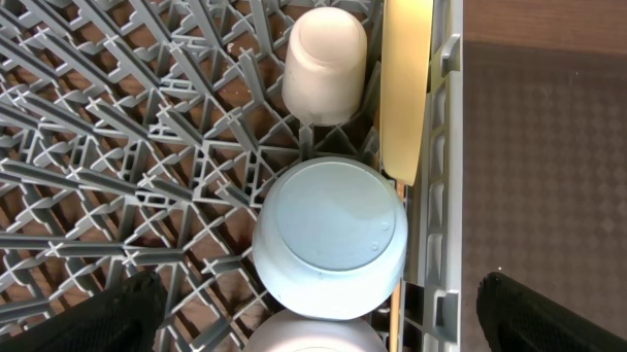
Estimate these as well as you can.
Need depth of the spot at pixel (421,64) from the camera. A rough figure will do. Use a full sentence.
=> The spot at pixel (421,64) lies at roughly 158 millimetres from the camera.
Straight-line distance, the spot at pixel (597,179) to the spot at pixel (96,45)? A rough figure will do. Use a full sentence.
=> The segment joining the spot at pixel (597,179) and the spot at pixel (96,45) has a length of 521 millimetres.
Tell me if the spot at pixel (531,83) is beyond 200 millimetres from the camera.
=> yes
